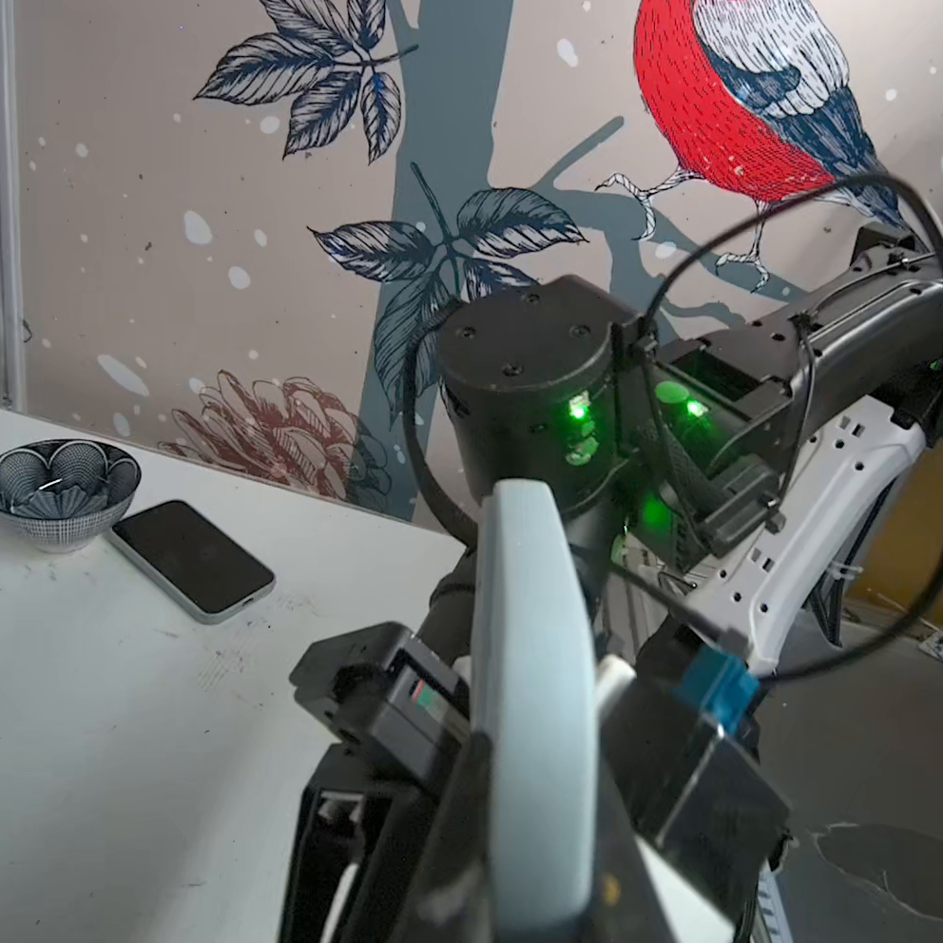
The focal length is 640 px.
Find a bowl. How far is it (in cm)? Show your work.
Position in the image: (58, 488)
Edges: (8, 527), (111, 445)
Span in pixels = sqrt((111 - 8)**2 + (527 - 445)**2) = 132 px
Physical span ~ 11.3 cm
Distance from the camera = focal length * physical span / span in pixels = 640 * 11.3 / 132 = 54.8 cm
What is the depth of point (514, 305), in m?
0.23
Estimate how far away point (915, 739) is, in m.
0.65
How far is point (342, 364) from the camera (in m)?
0.73
